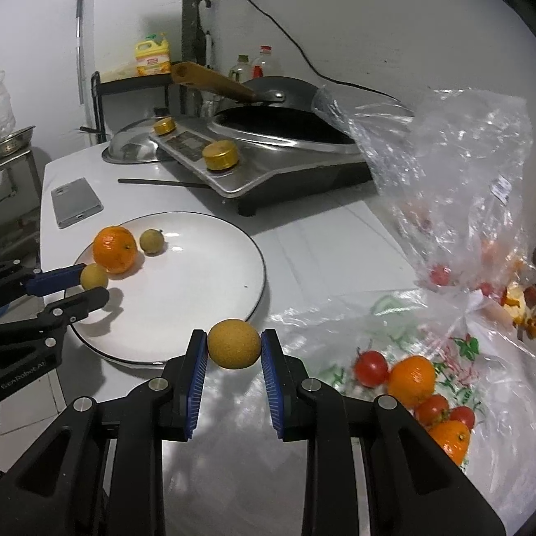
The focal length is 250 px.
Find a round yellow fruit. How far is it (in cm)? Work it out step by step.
Position in the image: (233, 343)
Endpoints: (234, 318), (234, 369)
Apparent size = 369 − 318 = 51 px
Physical size ≈ 2.4 cm
Depth = focal length × physical size / apparent size = 250 × 2.4 / 51 = 11.8 cm
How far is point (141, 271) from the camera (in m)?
0.239
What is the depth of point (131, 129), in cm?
53.5
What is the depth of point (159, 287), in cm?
22.6
